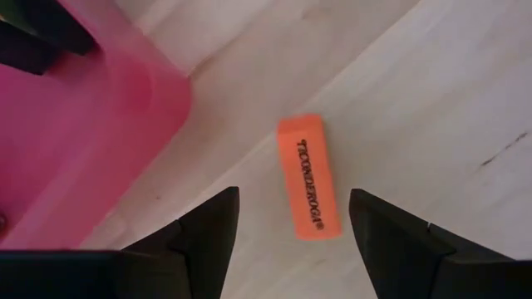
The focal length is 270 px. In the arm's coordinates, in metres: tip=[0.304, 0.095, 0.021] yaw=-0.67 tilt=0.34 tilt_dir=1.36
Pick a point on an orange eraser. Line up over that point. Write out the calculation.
Orange eraser: at (309, 176)
Where the gripper would land: (296, 190)
Offset right in the image ≈ 0.006 m
Offset up in the image ≈ 0.007 m
Image right, in the arm's axes = (cos(yaw), sin(yaw)) = (cos(-0.67), sin(-0.67)) = (0.784, -0.621)
Image up, in the arm's axes = (-sin(yaw), cos(yaw)) = (0.621, 0.784)
Move = offset right × image right + offset up × image up = 0.006 × (0.784, -0.621) + 0.007 × (0.621, 0.784) = (0.009, 0.002) m
New position = tip + move = (0.304, 0.095) + (0.009, 0.002) = (0.313, 0.097) m
Length of the move = √(0.009² + 0.002²) = 0.009 m
Lined up to begin with (within 0.02 m)? 0.009 < 0.02, so yes
